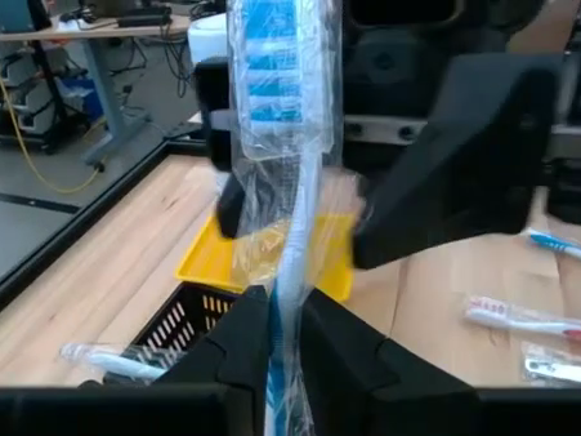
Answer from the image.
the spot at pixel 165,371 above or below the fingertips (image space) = below
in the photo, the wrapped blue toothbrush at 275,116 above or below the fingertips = above
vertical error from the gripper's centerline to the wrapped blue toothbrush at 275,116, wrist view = 2 in up
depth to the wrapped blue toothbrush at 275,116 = 4 in
